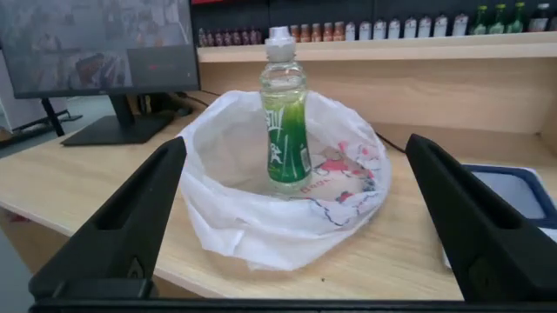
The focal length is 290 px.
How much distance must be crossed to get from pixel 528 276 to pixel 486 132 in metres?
0.595

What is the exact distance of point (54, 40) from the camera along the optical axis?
640 millimetres

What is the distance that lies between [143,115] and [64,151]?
8.15 inches

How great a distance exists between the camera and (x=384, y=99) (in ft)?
1.996

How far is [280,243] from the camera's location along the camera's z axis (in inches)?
12.07

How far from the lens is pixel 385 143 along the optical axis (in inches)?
21.28

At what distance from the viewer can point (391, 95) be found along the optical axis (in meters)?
0.599

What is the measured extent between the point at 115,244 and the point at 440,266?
31.5 cm

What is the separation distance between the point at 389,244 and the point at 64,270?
12.56 inches

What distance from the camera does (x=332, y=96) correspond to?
0.654 meters

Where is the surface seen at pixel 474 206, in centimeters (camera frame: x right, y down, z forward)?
(5.7, 1.4, 8.2)

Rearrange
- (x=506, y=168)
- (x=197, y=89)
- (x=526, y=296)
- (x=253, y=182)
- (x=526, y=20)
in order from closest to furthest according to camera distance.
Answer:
(x=526, y=296)
(x=506, y=168)
(x=253, y=182)
(x=197, y=89)
(x=526, y=20)

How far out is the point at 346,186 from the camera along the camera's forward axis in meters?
0.429

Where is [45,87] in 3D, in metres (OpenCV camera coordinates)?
(-0.549, -0.168, 0.669)

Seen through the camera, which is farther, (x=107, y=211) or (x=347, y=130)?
(x=347, y=130)

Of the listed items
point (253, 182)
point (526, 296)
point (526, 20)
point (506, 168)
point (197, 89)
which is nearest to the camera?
point (526, 296)

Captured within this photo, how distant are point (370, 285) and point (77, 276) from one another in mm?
275

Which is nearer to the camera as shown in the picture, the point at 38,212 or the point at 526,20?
the point at 38,212

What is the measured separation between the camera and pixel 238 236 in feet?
1.009

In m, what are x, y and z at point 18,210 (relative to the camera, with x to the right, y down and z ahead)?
(-0.438, 0.089, 0.480)

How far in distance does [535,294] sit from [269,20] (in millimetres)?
2292

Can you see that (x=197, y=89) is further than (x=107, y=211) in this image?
Yes

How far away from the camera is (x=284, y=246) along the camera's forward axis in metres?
0.304
